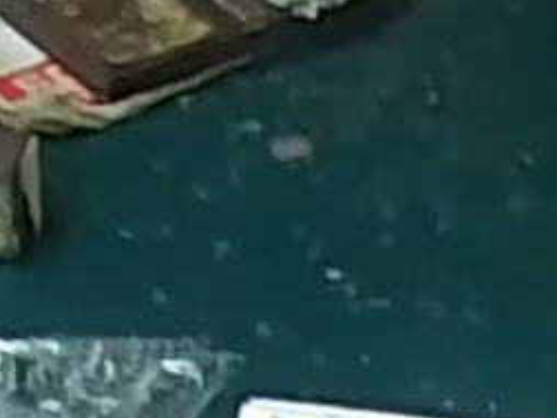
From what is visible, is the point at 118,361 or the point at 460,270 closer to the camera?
the point at 118,361

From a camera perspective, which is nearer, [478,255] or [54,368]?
[54,368]

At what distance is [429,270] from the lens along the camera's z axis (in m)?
0.408

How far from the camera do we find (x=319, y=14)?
481 mm

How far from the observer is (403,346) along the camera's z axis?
1.269ft

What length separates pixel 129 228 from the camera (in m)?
0.412

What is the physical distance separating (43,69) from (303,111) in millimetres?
74

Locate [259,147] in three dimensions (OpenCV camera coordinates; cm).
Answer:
(-0.5, -1.7, 44.6)

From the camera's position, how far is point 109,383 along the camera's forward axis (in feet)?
1.184

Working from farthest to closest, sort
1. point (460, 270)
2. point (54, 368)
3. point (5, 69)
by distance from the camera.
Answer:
point (5, 69)
point (460, 270)
point (54, 368)

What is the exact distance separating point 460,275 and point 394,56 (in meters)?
0.100

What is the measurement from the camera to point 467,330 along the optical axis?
395mm

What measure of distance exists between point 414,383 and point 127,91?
0.405 ft

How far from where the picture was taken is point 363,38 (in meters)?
0.490

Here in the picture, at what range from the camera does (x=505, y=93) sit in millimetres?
474

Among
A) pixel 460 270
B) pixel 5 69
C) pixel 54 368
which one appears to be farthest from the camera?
pixel 5 69

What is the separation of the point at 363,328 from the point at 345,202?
0.152 ft

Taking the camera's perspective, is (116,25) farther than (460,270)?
Yes

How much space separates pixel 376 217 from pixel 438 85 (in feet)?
0.227

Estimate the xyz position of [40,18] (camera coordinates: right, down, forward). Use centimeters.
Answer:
(-6.7, -5.3, 46.4)

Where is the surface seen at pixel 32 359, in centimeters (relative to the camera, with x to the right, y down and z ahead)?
(-5.4, 3.3, 36.0)

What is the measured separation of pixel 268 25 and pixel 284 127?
37 millimetres

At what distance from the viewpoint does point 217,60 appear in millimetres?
463
